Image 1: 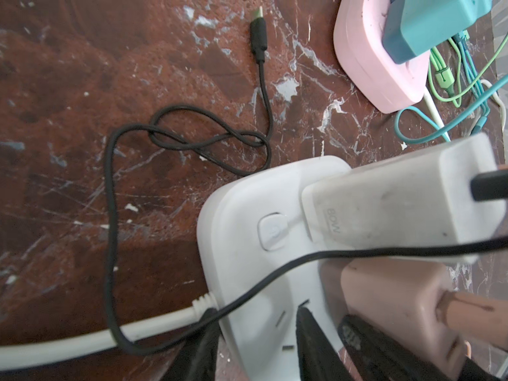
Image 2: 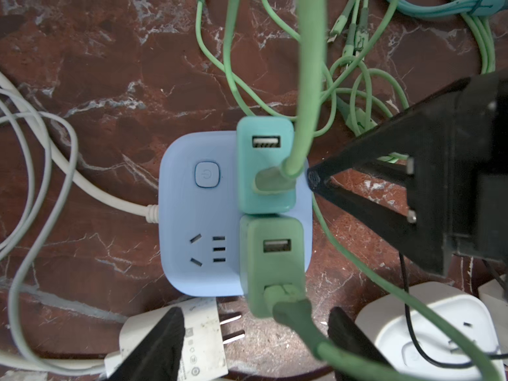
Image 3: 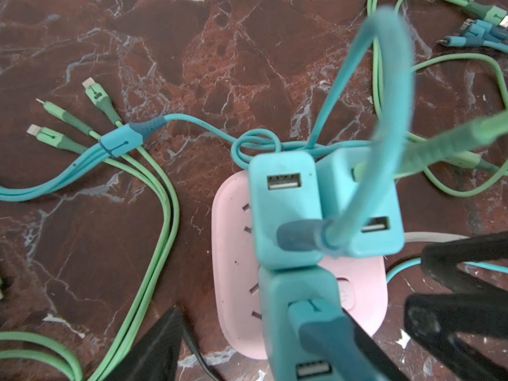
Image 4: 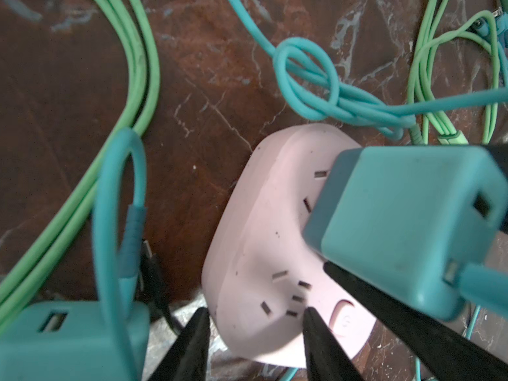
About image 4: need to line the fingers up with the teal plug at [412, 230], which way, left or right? right
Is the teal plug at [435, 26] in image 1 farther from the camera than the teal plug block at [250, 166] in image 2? yes
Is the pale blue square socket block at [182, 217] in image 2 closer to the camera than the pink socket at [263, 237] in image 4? no
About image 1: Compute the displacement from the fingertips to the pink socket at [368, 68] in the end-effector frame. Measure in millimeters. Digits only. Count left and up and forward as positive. -90, 93, 132
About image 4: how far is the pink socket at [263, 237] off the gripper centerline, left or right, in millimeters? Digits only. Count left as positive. -4
